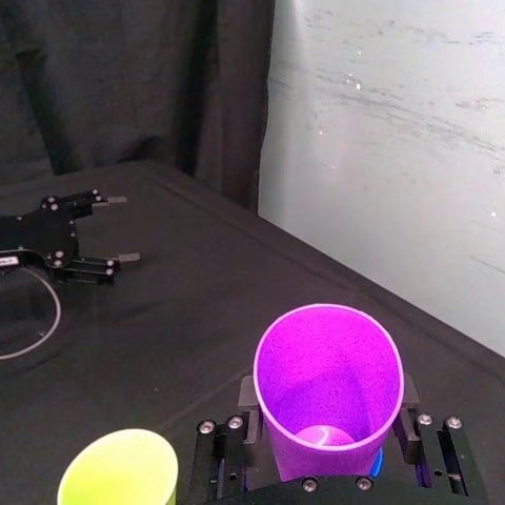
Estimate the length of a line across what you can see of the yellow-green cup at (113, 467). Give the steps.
Actual span ~ 6.2 cm
Opposite edges: (68, 467), (177, 467)
Apparent span = 177 - 68 = 109 px
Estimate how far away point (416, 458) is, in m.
0.153
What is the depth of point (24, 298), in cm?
47.9
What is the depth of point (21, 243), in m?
0.358
